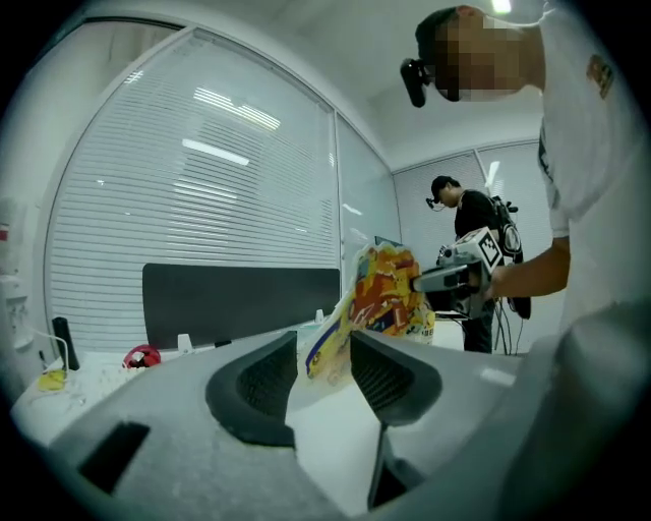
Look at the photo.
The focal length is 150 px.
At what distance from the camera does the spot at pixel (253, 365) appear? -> 2.5 inches
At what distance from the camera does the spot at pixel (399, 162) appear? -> 73.3 inches
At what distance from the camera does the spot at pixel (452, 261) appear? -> 9.8 inches
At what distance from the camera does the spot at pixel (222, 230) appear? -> 18.2 inches
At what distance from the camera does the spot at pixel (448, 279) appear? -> 8.1 inches
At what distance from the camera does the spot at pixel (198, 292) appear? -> 14.3 inches
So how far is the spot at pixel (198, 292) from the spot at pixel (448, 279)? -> 23.1 inches
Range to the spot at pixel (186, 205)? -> 14.7 inches
